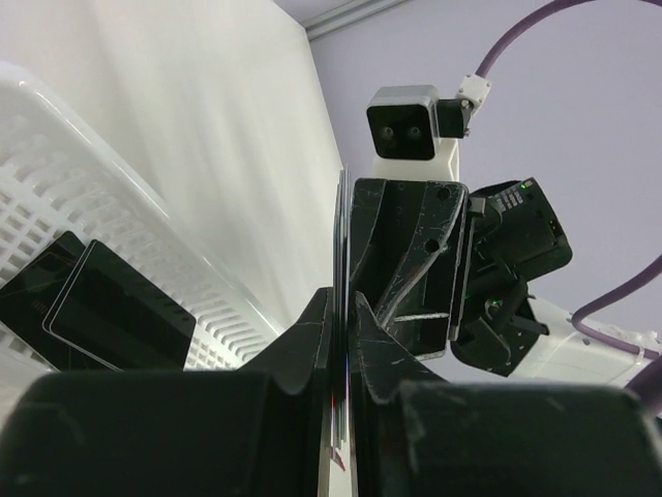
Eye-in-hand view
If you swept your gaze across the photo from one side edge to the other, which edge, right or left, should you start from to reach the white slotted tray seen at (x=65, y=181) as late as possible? right
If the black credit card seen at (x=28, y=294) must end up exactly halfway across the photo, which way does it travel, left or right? right
